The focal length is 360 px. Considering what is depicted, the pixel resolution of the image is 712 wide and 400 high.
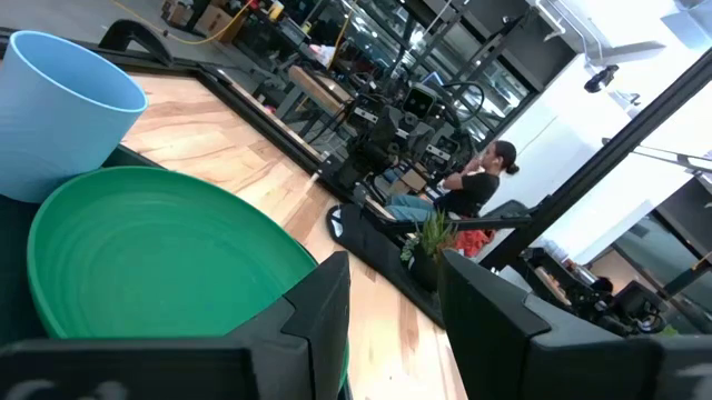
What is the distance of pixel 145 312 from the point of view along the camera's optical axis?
9.90 inches

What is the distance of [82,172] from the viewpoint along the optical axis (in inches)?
10.41

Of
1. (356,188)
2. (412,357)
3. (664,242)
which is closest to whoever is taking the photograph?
(412,357)

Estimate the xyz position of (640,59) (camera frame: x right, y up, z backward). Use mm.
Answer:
(3197, 1644, -4055)

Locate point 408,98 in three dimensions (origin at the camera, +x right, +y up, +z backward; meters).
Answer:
(0.084, 0.179, -0.610)

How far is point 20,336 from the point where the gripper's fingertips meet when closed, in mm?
223

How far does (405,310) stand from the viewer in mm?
576

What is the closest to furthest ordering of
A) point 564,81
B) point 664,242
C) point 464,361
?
1. point 464,361
2. point 664,242
3. point 564,81

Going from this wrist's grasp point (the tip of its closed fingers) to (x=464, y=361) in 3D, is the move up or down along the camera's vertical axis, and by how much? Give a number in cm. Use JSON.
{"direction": "down", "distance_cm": 1.8}

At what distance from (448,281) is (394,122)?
508 mm

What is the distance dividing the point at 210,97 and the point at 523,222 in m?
0.691

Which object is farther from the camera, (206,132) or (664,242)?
(664,242)

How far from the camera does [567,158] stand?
15.046ft

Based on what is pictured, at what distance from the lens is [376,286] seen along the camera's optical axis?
0.572 metres

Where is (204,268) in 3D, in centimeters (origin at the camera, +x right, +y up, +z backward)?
(-14.2, -5.9, -32.7)

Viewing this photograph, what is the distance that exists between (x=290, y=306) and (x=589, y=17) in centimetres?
533.7

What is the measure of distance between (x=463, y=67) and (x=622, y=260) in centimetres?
283.0

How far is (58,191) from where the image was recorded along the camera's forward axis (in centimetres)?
23.6

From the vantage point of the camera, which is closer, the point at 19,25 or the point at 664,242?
the point at 19,25

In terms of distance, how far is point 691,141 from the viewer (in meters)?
3.402

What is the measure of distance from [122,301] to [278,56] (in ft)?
14.396

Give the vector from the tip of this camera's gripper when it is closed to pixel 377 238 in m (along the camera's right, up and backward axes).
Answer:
(0.025, -0.049, -0.594)

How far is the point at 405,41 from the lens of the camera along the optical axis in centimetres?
405.7

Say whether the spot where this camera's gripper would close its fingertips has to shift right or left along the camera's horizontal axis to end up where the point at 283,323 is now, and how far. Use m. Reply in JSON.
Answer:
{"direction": "left", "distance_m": 0.023}

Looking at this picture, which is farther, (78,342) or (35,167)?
(35,167)

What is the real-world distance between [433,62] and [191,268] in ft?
14.778

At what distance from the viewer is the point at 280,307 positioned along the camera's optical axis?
69 mm
